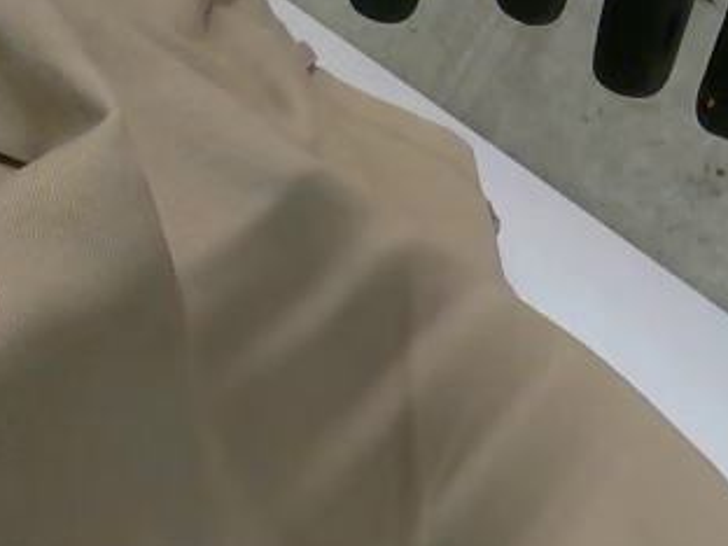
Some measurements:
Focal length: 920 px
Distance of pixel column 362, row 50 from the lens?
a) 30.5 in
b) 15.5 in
a
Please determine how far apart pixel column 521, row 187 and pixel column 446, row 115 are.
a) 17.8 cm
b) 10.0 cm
b
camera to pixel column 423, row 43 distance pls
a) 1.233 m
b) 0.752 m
b
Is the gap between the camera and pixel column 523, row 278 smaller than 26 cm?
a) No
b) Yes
a
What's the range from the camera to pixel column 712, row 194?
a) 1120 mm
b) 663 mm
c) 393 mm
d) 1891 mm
b
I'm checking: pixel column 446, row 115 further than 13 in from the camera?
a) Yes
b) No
a
